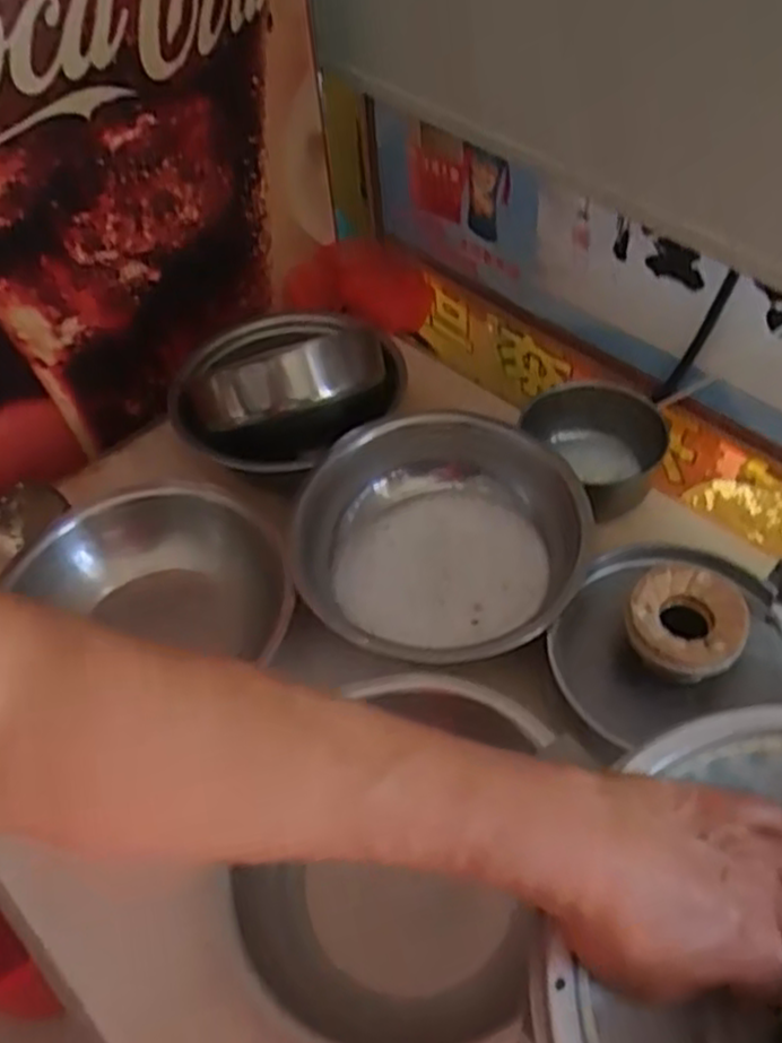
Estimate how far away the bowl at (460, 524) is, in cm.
97.4
